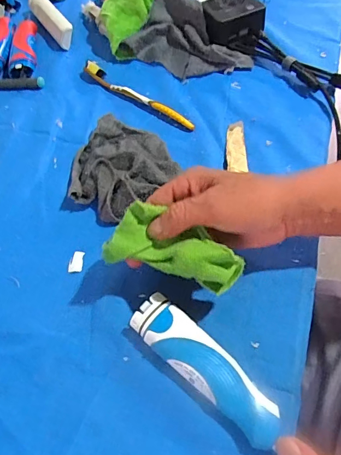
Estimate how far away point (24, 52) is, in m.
0.56
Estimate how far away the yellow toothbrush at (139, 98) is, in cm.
50.1
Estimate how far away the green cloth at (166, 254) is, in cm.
31.6
